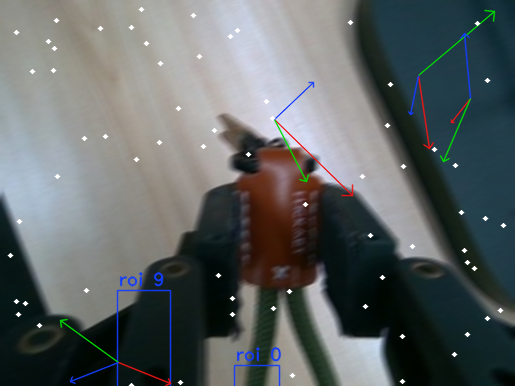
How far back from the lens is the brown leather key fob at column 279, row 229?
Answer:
about 8 cm
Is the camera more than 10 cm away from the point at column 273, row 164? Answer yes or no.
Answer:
no
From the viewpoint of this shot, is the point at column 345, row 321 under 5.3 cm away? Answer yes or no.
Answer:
no
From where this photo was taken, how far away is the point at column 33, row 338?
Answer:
about 5 cm
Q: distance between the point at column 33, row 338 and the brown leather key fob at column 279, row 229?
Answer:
about 5 cm
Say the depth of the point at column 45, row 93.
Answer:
about 24 cm
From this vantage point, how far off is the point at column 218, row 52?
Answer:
about 24 cm
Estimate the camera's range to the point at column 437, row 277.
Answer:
about 7 cm
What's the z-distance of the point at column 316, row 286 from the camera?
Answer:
about 24 cm
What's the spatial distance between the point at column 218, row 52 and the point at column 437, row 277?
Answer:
about 22 cm
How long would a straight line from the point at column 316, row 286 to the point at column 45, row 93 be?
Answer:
about 23 cm
